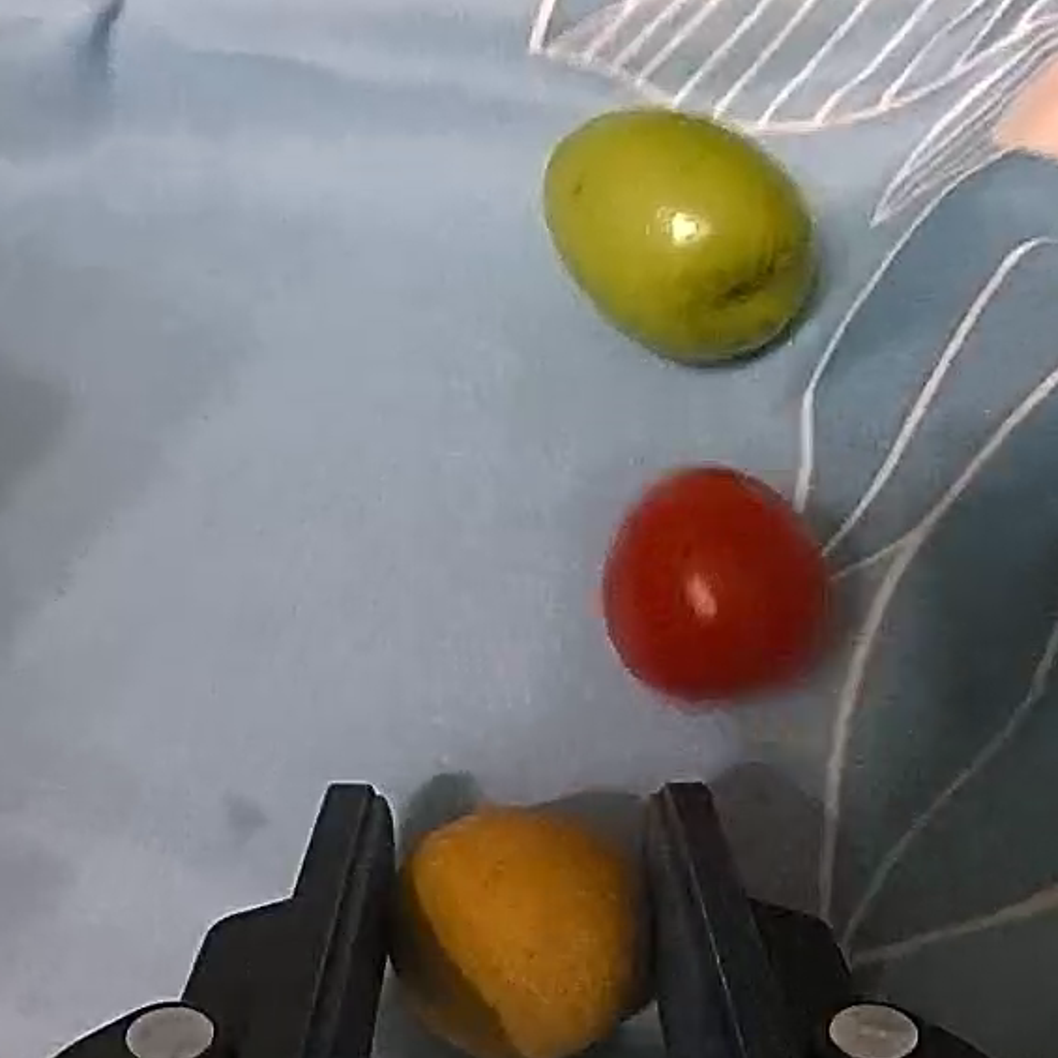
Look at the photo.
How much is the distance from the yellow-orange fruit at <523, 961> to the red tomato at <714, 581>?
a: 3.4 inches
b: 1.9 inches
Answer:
b
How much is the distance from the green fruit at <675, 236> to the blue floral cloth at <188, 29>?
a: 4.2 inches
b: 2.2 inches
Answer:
a
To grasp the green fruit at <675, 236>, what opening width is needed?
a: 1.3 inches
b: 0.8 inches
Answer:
a
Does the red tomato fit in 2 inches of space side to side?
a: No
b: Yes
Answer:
b
